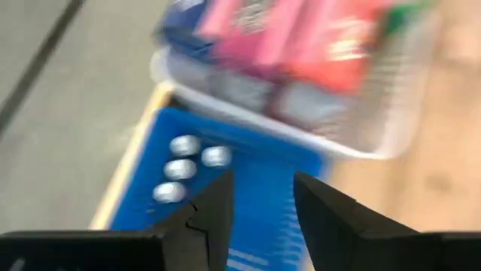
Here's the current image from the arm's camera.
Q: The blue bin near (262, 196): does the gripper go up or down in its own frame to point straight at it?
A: down
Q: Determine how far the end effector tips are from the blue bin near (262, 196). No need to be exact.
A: 14cm
